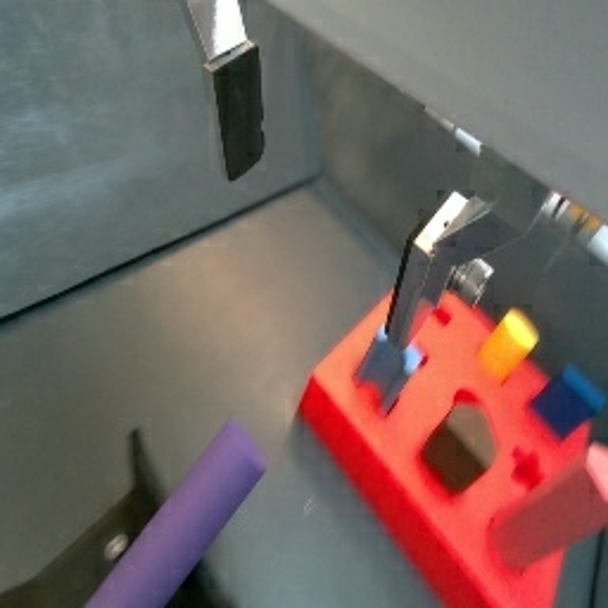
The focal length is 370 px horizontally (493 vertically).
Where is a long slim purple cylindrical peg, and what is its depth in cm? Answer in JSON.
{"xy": [176, 540], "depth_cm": 20.1}
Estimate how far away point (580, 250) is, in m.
0.425
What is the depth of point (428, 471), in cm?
31.8
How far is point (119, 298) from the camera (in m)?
0.378
